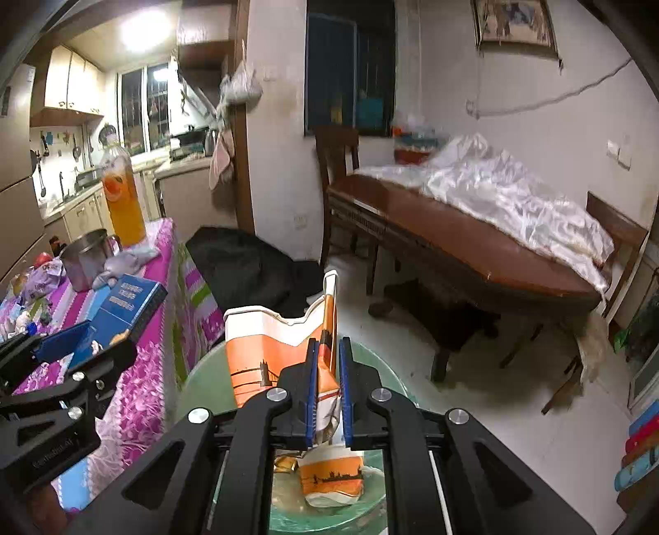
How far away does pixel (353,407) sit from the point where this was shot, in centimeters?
7.1 centimetres
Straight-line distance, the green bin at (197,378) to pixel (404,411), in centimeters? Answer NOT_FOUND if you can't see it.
26.4 centimetres
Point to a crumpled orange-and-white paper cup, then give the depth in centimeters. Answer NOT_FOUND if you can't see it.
(272,349), 13.4 centimetres
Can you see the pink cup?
no
